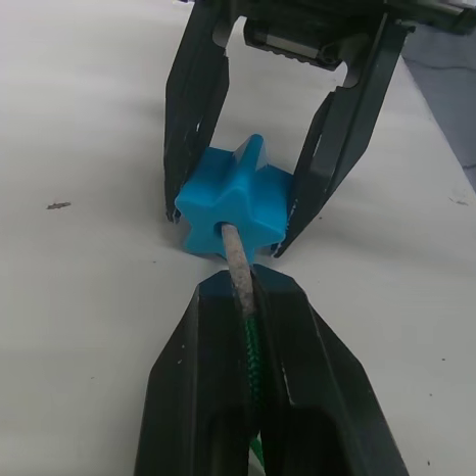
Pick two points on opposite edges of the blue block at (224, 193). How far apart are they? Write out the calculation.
Physical size ≈ 3.1 cm
Edge pixels: (183, 187), (287, 202)
Apparent size = √((287 - 183)² + (202 - 187)²) = 105 px
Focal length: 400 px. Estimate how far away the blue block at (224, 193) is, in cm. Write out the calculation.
Depth = focal length × physical size / apparent size = 400 × 3.1 / 105 = 11.8 cm
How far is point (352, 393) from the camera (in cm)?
6.1
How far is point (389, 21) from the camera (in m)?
0.107
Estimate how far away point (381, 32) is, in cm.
10.8
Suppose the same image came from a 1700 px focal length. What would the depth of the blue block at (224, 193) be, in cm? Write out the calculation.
Depth = focal length × physical size / apparent size = 1700 × 3.1 / 105 = 50.2 cm
